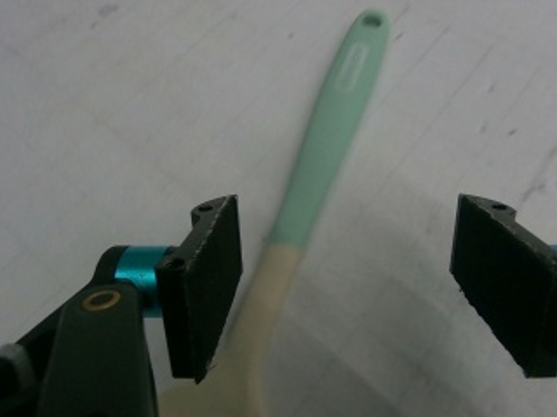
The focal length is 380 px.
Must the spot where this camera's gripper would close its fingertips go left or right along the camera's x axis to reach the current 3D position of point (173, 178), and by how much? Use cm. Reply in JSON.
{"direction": "left", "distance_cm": 5.4}

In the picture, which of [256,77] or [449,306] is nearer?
[449,306]

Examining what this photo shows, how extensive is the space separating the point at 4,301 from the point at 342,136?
0.399 feet

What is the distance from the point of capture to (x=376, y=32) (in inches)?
5.98

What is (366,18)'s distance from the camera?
15.6cm

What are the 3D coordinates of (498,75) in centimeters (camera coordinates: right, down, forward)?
(8.5, -5.1, 13.9)

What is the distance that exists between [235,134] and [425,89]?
0.074m

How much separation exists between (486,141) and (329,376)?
0.095 m

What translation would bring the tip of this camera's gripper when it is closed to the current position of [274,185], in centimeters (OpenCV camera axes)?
(-1.9, -1.4, 1.9)

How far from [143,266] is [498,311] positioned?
0.073 m

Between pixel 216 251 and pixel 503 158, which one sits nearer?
pixel 216 251

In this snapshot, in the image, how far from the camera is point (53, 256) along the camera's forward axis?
0.421 feet

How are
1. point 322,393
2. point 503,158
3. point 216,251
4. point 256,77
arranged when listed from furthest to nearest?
point 256,77 > point 503,158 > point 322,393 > point 216,251

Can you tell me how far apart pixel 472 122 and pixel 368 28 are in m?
0.059

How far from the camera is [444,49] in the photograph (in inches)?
5.75

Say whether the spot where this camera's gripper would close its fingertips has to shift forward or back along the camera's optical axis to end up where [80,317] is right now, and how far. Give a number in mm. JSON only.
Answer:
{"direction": "back", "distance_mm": 49}

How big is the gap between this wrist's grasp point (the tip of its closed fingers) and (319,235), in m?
0.011

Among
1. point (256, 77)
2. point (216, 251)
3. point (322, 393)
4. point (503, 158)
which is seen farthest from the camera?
point (256, 77)

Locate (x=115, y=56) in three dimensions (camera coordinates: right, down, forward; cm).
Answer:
(-6.7, -6.3, 16.1)

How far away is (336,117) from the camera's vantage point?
0.138m

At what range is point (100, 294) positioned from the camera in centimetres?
6.7

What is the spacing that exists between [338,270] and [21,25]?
17.5cm

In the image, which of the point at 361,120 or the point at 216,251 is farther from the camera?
the point at 361,120

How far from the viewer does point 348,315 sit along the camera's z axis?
4.35 inches

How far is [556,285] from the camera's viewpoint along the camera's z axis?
6.1cm

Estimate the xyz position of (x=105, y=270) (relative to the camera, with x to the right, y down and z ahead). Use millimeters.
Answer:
(-34, 12, 78)

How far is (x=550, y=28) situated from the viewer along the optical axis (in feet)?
0.476
